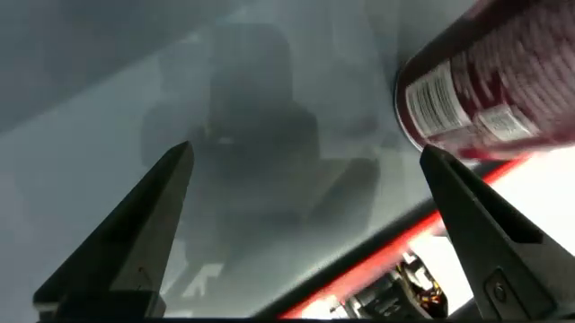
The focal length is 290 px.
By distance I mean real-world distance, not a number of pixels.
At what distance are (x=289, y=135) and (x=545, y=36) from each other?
0.10 m

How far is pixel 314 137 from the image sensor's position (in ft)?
0.51

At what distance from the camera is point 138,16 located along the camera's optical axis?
0.16m

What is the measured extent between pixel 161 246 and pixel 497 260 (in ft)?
0.33

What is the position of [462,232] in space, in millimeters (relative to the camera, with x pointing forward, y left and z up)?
(99, -58, -22)

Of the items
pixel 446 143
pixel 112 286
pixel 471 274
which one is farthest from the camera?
pixel 446 143

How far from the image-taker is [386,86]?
16.1cm

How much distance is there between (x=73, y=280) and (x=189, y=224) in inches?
3.20

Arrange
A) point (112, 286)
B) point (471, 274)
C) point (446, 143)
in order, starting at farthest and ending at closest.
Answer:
1. point (446, 143)
2. point (471, 274)
3. point (112, 286)

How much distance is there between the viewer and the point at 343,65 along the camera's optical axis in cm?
16.0

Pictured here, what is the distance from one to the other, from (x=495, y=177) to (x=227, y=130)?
0.485 feet

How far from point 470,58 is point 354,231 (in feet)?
0.30

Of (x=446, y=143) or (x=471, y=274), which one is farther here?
(x=446, y=143)

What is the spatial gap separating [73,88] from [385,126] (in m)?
0.16

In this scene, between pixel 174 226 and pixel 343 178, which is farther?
pixel 343 178

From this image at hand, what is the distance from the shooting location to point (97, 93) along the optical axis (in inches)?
5.98

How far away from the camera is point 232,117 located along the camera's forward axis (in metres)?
0.15

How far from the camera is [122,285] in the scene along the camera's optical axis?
0.233 ft

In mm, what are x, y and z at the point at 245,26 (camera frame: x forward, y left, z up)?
(159, 22, 76)

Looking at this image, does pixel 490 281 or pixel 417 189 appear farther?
pixel 417 189

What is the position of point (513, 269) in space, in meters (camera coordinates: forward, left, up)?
(0.075, -0.057, -0.026)

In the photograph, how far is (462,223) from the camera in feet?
0.32

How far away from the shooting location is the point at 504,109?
3.99 inches
